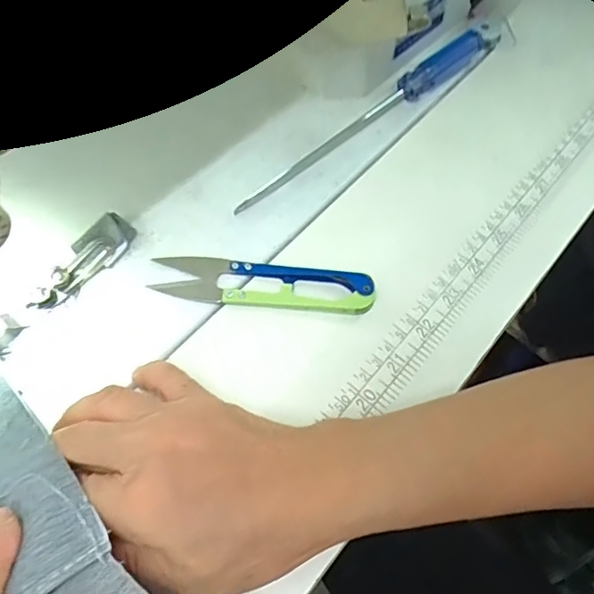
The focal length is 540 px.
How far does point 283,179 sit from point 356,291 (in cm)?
9.3

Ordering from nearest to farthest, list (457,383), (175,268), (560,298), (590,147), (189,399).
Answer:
(189,399) → (457,383) → (175,268) → (590,147) → (560,298)

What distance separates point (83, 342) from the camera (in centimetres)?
28.0

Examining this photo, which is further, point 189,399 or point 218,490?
point 189,399

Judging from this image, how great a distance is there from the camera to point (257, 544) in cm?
19.0

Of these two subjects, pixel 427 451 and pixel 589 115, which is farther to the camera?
pixel 589 115

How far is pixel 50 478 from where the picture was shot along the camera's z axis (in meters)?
0.20

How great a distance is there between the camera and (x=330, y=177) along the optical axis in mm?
331

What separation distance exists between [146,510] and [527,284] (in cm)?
22.3

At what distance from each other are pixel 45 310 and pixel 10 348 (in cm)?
2.6

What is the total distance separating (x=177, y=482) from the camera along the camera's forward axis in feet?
0.63

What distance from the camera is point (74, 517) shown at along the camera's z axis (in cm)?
19.3

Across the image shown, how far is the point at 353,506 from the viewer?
194 millimetres

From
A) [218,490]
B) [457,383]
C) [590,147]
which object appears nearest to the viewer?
[218,490]

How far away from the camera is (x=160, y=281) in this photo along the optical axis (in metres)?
0.30

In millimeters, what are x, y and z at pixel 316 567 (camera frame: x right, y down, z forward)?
(8, 113, 225)

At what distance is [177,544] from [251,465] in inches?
1.44

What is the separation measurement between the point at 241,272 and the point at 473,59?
0.777 ft

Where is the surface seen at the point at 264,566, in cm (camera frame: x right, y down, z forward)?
(-1.2, 9.7, 19.3)

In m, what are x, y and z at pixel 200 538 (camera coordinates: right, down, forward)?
(-0.034, 0.084, 0.186)

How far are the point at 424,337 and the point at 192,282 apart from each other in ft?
0.42

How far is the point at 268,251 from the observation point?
0.994 ft

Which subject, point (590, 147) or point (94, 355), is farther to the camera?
point (590, 147)
